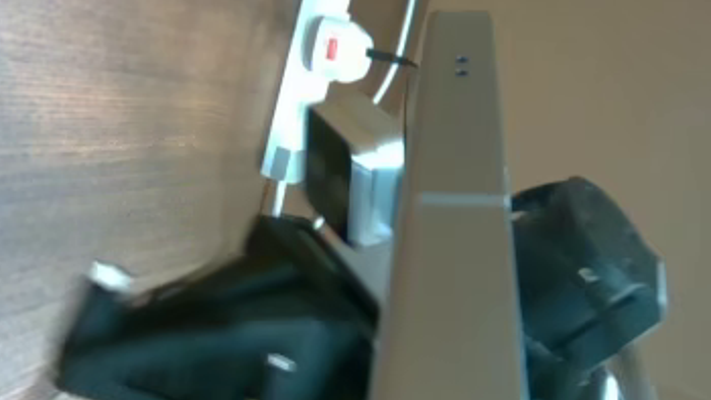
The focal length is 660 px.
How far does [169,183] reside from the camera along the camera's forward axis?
46.6cm

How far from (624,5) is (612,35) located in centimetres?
4.3

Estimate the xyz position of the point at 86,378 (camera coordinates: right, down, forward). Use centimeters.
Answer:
(-8.0, 5.4, 21.0)

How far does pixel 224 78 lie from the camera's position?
0.491m

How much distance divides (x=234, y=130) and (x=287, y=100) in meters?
0.071

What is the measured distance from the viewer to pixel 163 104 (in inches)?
16.98

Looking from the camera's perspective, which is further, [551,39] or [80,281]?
[551,39]

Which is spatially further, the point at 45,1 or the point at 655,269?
the point at 45,1

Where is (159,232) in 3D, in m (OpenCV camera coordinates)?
(-0.131, 0.023, 0.474)

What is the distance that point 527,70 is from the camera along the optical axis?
90.0 cm

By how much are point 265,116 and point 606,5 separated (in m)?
0.541

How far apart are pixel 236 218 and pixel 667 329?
0.640m

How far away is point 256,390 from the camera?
0.759ft

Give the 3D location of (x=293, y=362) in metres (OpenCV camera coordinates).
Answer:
(-0.020, 0.055, 0.227)

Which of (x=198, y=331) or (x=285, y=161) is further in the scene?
(x=285, y=161)

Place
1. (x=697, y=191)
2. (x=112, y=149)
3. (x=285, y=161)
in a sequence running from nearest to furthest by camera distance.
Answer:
(x=112, y=149) < (x=285, y=161) < (x=697, y=191)

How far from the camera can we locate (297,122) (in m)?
0.584

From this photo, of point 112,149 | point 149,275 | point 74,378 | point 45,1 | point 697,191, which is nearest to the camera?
point 74,378

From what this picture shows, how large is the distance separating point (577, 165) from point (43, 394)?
0.707m

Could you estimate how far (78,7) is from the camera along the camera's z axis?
0.344m

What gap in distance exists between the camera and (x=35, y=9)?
0.322 m

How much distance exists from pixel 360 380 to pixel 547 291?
83 mm

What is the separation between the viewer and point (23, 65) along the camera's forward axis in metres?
0.324
